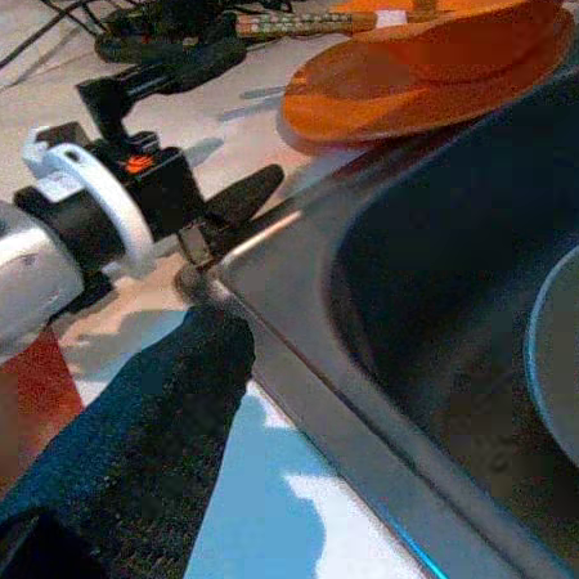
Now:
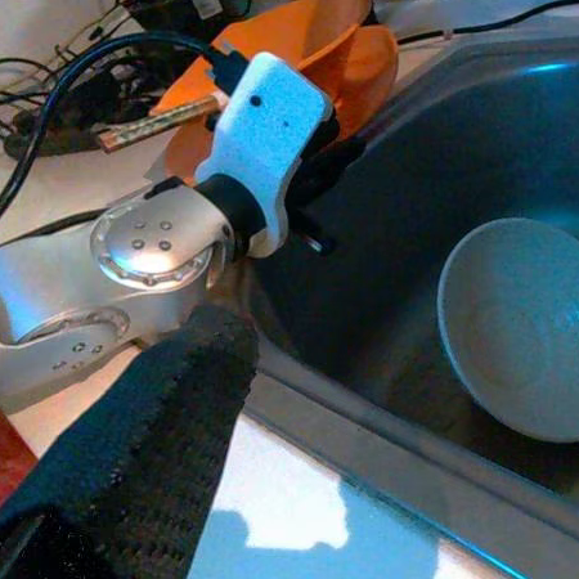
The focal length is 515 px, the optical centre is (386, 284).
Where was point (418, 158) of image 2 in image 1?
[533, 138]
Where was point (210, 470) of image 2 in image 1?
on the gripper
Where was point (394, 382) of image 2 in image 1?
[460, 377]
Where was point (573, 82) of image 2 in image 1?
out of view
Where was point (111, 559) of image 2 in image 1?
on the gripper
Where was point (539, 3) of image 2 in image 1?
out of view
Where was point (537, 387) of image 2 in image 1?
out of view
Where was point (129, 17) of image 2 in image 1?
out of view
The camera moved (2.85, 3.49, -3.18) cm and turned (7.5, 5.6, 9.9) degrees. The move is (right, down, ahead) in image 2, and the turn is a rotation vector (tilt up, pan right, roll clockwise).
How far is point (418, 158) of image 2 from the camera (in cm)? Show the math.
Match in image 1: (533, 138)
Lens distortion: small
Corrected for the turn = (533, 138) rotated by (-7.5, -5.6, -9.9) degrees = (456, 193)
Disparity in x = 456 - 418 = 38 px
Pixels from centre = 456 - 386 = 70 px
Depth = (focal length * move right - pixels from centre * move ahead) / disparity = (515 * 2.85 - 70 * (-3.18)) / 38 = (1467.75 - (-222.6)) / 38 = 1690.35 / 38 = 44.5 cm
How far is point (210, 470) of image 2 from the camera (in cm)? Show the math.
Match in image 1: it moves with the camera, so can't triangulate
Depth: about 8.0 cm
